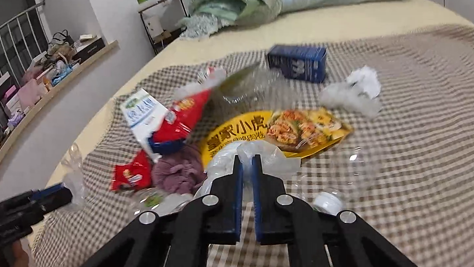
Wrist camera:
depth from camera for the blue box
Give it in cm. Format: JSON
Answer:
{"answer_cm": 41.9}
How much distance separates the camera from the white cap? Give it in cm. Format: JSON
Answer:
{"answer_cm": 17.7}
dist the blue box at (297,67) to the purple cloth at (178,174)? Give it in cm. Format: JSON
Answer:
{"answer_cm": 31.7}
